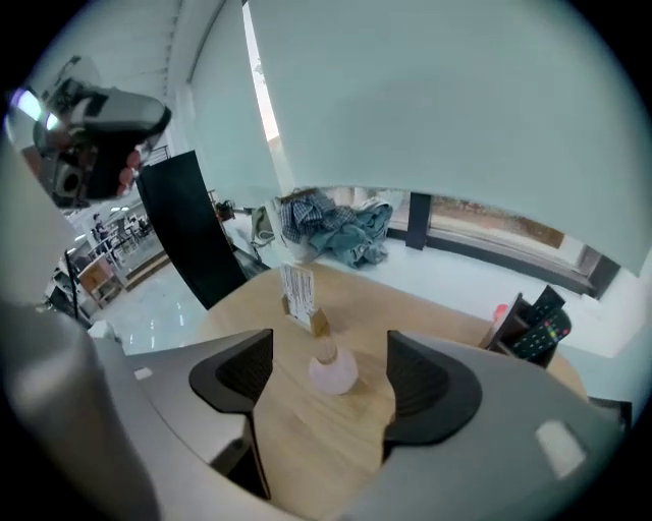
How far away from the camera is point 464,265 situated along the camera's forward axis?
1.533 feet

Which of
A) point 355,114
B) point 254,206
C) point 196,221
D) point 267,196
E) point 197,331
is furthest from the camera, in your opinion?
point 254,206

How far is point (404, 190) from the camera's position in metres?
0.494

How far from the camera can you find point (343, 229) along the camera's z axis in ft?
1.886

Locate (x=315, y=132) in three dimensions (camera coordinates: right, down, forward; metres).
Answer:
(-0.062, -0.579, 0.601)

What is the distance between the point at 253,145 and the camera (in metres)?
0.856

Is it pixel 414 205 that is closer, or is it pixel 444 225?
pixel 414 205

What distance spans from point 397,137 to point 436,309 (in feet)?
1.711

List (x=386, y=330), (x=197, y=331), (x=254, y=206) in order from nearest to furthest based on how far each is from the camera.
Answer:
(x=386, y=330) → (x=197, y=331) → (x=254, y=206)

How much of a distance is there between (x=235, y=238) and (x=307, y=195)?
4.314 ft

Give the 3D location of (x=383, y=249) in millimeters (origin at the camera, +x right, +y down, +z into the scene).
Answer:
(215, -27, 580)

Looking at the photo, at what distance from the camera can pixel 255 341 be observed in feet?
0.217

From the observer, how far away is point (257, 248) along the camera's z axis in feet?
3.229

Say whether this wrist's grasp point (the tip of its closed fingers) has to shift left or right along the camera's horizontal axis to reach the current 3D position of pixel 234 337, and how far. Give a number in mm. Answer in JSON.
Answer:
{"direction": "left", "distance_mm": 40}

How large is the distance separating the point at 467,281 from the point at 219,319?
2.542 feet

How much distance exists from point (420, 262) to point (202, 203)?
120.2 centimetres

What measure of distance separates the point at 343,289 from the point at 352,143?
1.823 ft

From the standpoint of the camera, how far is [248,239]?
1.204 metres

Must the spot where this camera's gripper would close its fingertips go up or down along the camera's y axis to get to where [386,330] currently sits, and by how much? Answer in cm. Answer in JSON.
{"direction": "down", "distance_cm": 9.6}

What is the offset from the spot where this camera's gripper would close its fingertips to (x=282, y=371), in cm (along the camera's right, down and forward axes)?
(-8.0, 16.5, 13.8)

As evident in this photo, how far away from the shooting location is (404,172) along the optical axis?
1.496ft

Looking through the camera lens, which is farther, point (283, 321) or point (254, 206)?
point (254, 206)

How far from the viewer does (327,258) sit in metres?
0.630

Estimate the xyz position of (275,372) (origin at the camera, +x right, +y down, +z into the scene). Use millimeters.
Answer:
(-101, 222, 244)

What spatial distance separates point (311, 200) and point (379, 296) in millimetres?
382

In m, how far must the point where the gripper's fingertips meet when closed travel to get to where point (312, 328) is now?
0.204

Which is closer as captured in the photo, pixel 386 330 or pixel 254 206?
pixel 386 330
